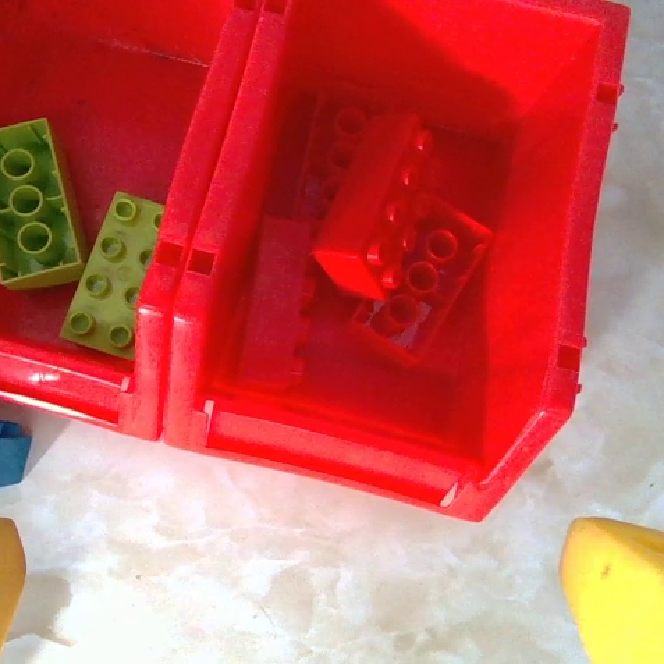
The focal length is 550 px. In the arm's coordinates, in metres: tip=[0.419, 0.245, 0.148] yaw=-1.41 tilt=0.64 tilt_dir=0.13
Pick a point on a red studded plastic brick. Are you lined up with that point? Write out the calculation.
Red studded plastic brick: at (270, 365)
Spot straight below the gripper: (285, 487)
Offset right in the picture ≈ -0.006 m
Offset up in the picture ≈ 0.047 m
Picture right, in the arm's axes = (cos(yaw), sin(yaw)) = (cos(-1.41), sin(-1.41)) = (0.160, -0.987)
Picture up, in the arm's axes = (-sin(yaw), cos(yaw)) = (0.987, 0.160)
Move = offset right × picture right + offset up × picture up = -0.006 × (0.160, -0.987) + 0.047 × (0.987, 0.160) = (0.045, 0.013) m
New position = tip + move = (0.419, 0.245) + (0.045, 0.013) = (0.464, 0.258) m
Length of the move = √(0.045² + 0.013²) = 0.047 m
Lined up (within 0.02 m)? 0.047 ≥ 0.02, so no
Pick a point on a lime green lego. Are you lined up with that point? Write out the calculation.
Lime green lego: at (38, 242)
Spot straight below the gripper: (285, 487)
Offset right in the picture ≈ -0.100 m
Offset up in the picture ≈ 0.098 m
Picture right, in the arm's axes = (cos(yaw), sin(yaw)) = (cos(-1.41), sin(-1.41)) = (0.160, -0.987)
Picture up, in the arm's axes = (-sin(yaw), cos(yaw)) = (0.987, 0.160)
Move = offset right × picture right + offset up × picture up = -0.100 × (0.160, -0.987) + 0.098 × (0.987, 0.160) = (0.081, 0.114) m
New position = tip + move = (0.419, 0.245) + (0.081, 0.114) = (0.500, 0.359) m
Length of the move = √(0.081² + 0.114²) = 0.140 m
Lined up (within 0.02 m)? 0.140 ≥ 0.02, so no
